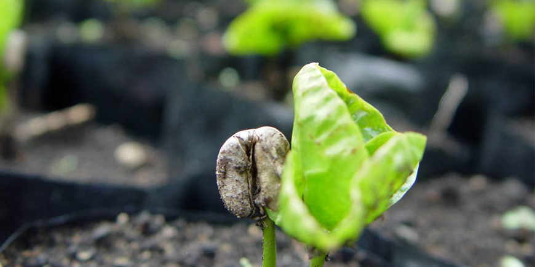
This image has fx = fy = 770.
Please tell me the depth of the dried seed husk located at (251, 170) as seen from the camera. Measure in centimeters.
About 10.1 cm
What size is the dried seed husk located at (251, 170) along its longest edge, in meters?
About 0.012 m
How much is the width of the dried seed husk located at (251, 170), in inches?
About 0.3 in
